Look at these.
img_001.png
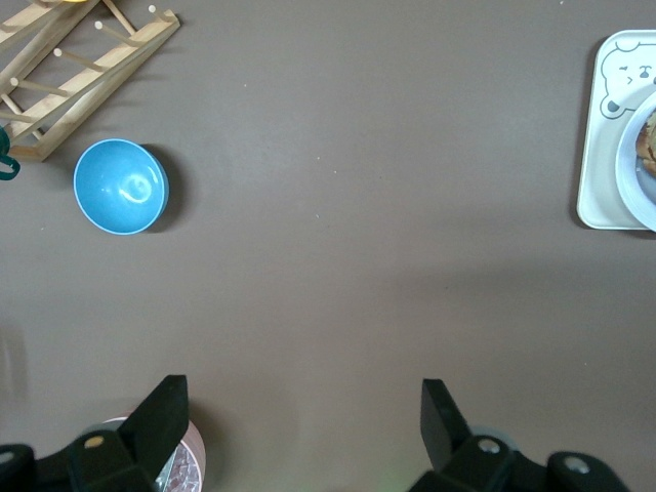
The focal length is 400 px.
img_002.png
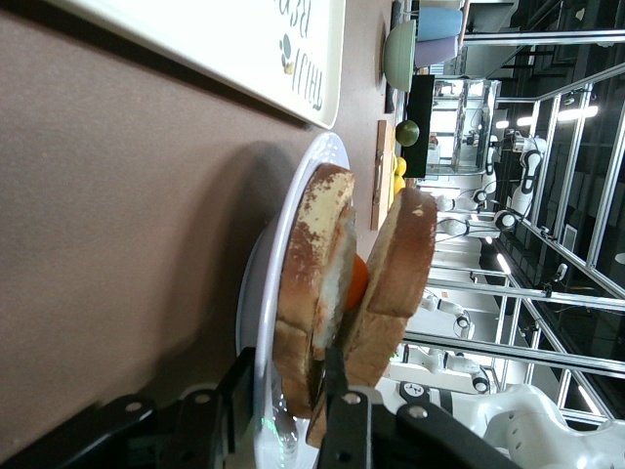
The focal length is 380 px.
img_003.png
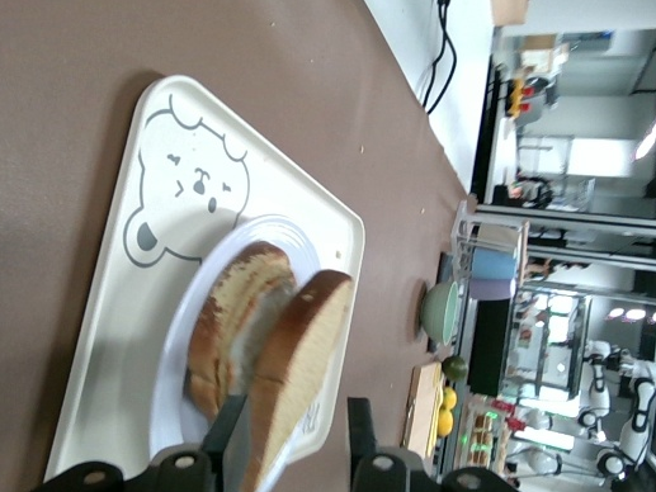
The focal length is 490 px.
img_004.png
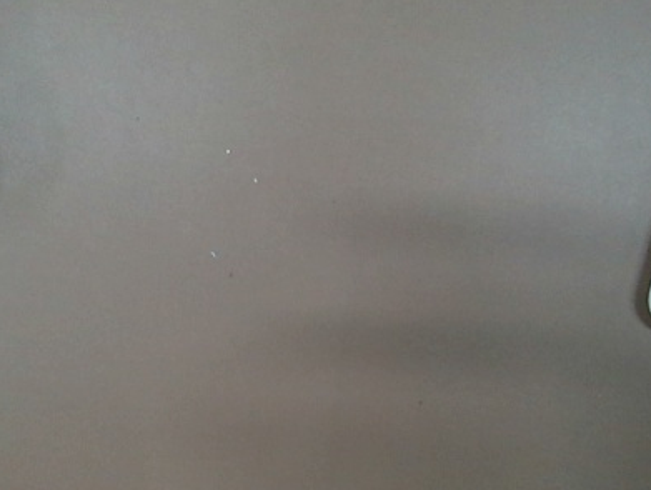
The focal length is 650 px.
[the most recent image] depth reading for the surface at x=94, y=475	55.5 centimeters.
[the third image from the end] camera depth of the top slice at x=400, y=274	16.6 centimeters.
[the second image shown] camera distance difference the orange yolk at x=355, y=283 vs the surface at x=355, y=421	10.6 centimeters.
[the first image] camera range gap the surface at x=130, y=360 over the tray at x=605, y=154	9.8 centimeters.
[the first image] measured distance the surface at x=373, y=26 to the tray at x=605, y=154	37.8 centimeters.
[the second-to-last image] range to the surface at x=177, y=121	29.6 centimeters.
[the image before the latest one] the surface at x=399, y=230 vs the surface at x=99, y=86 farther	The surface at x=399, y=230.
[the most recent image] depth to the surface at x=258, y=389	56.0 centimeters.
